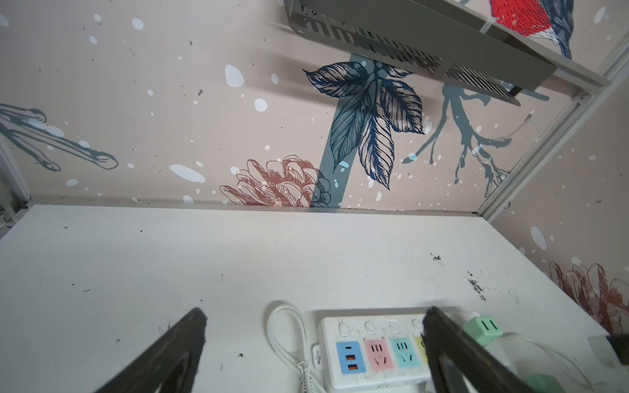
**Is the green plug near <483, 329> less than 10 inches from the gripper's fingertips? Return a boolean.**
false

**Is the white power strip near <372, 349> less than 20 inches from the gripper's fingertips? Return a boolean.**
true

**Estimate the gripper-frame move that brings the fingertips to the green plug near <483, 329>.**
9.9 inches right, 8.8 inches down, 5.5 inches forward

